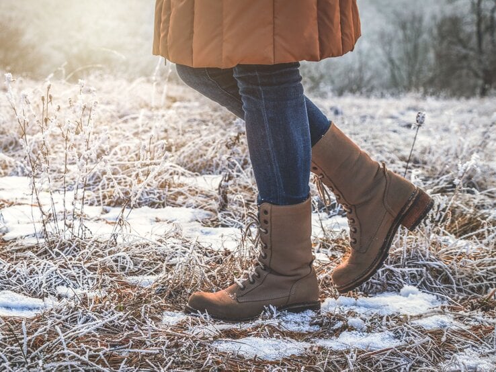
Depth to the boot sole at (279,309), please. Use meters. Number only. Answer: 1.366
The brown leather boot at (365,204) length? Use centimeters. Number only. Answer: 32.3
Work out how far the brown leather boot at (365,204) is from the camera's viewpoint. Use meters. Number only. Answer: 1.427
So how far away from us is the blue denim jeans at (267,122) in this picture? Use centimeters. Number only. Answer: 126.3
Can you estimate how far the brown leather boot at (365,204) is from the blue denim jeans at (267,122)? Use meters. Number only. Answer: 0.315
